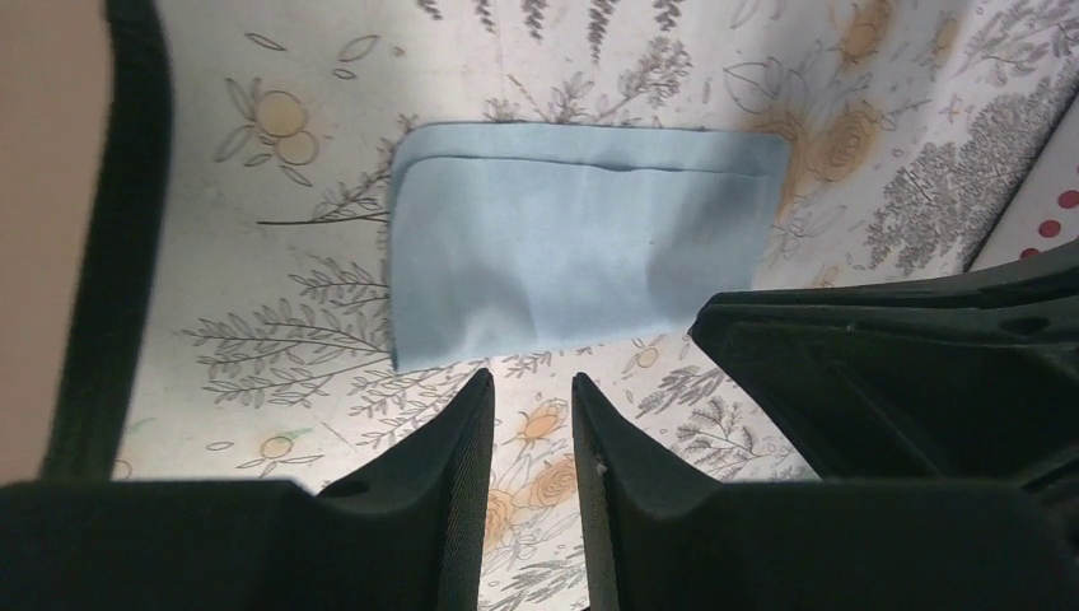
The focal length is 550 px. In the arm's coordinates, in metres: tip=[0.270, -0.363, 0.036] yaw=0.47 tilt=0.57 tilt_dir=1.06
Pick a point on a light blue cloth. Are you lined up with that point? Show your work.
Light blue cloth: pixel (574, 229)
Spot straight below the gripper: (491, 327)
Offset right in the image ≈ 0.028 m
Offset up in the image ≈ 0.027 m
Image right, in the arm's axes = (cos(yaw), sin(yaw)) = (cos(0.47), sin(0.47)) = (0.892, 0.453)
Image up, in the arm's axes = (-sin(yaw), cos(yaw)) = (-0.453, 0.892)
Move = offset right · image right + offset up · image up = 0.028 · (0.892, 0.453) + 0.027 · (-0.453, 0.892) = (0.013, 0.037) m
Goal = tip + move = (0.270, -0.363) + (0.013, 0.037) = (0.283, -0.326) m
Distance to move = √(0.013² + 0.037²) = 0.039 m
Lined up (within 0.02 m)? 0.039 ≥ 0.02, so no
